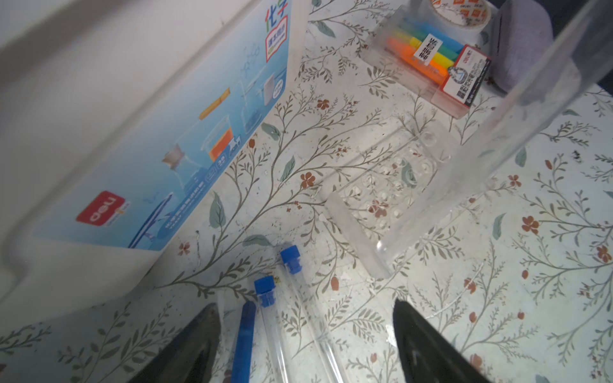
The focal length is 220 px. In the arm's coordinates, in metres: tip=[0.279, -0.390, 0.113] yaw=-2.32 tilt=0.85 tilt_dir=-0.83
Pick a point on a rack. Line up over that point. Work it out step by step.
Rack: pixel (391, 185)
Spot straight below the gripper: (294, 300)
Offset right in the picture ≈ 0.099 m
Offset up in the picture ≈ 0.100 m
Picture right, in the arm's axes = (cos(yaw), sin(yaw)) = (cos(-2.32), sin(-2.32)) = (-0.681, -0.732)
Picture up, in the arm's axes = (-sin(yaw), cos(yaw)) = (0.732, -0.681)
Move = offset right × picture right + offset up × picture up = 0.099 × (-0.681, -0.732) + 0.100 × (0.732, -0.681) = (0.006, -0.141) m
Goal = tip + move = (0.279, -0.390) + (0.006, -0.141) = (0.285, -0.531) m
Length of the move = √(0.006² + (-0.141)²) = 0.141 m
Lined up already (within 0.02 m)? 0.141 ≥ 0.02, so no
